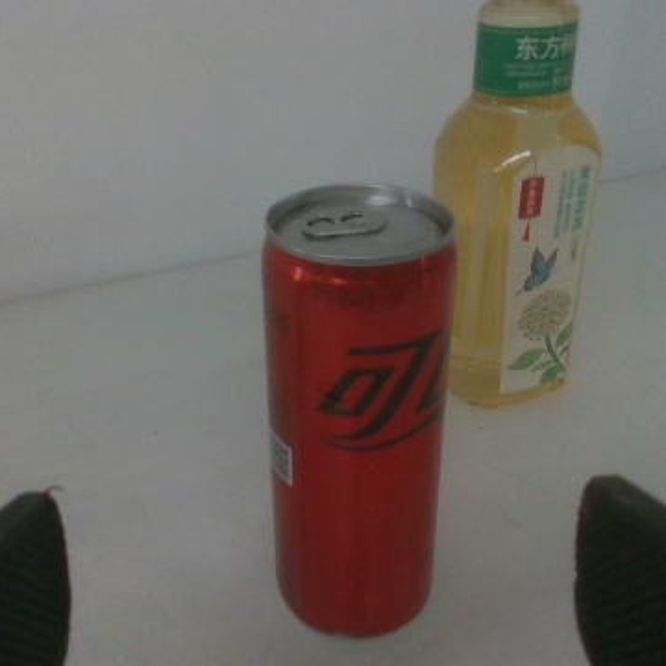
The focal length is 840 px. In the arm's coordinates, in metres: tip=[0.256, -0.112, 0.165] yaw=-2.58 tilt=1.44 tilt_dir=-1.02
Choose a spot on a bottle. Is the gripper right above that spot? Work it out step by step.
Bottle: at (518, 150)
Going straight down, the gripper lands: below the picture
Gap right in the picture ≈ 0.093 m
Gap up in the picture ≈ 0.245 m
Picture right, in the arm's axes = (cos(yaw), sin(yaw)) = (cos(-2.58), sin(-2.58)) = (-0.846, -0.533)
Picture up, in the arm's axes = (-sin(yaw), cos(yaw)) = (0.533, -0.846)
Move = gap right · picture right + gap up · picture up = 0.093 · (-0.846, -0.533) + 0.245 · (0.533, -0.846) = (0.052, -0.257) m
New position = tip + move = (0.256, -0.112) + (0.052, -0.257) = (0.308, -0.369) m
Distance to move = √(0.052² + (-0.257)²) = 0.262 m
Lined up (within 0.02 m)? 0.262 ≥ 0.02, so no
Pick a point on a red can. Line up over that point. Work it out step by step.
Red can: at (357, 250)
Going straight down, the gripper lands: below the picture
Gap right in the picture ≈ 0.015 m
Gap up in the picture ≈ 0.114 m
Picture right, in the arm's axes = (cos(yaw), sin(yaw)) = (cos(-2.58), sin(-2.58)) = (-0.846, -0.533)
Picture up, in the arm's axes = (-sin(yaw), cos(yaw)) = (0.533, -0.846)
Move = gap right · picture right + gap up · picture up = 0.015 · (-0.846, -0.533) + 0.114 · (0.533, -0.846) = (0.048, -0.104) m
New position = tip + move = (0.256, -0.112) + (0.048, -0.104) = (0.304, -0.216) m
Distance to move = √(0.048² + (-0.104)²) = 0.115 m
Lined up already (within 0.02 m)? 0.115 ≥ 0.02, so no
